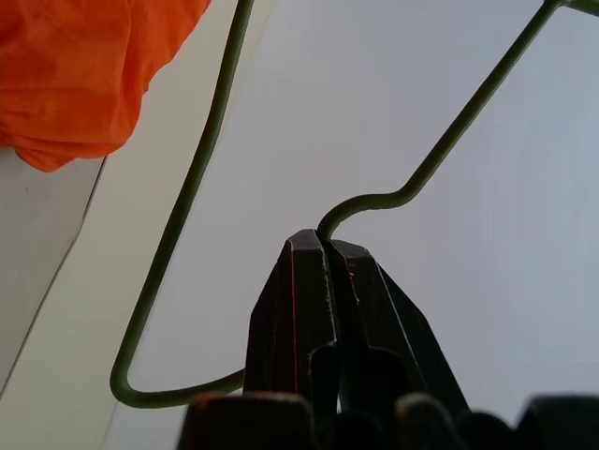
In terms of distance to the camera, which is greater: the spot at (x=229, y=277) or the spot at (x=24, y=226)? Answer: spot at (x=229, y=277)
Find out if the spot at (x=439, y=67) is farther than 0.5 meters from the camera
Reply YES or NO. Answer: YES
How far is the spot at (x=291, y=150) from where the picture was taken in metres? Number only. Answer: 0.63
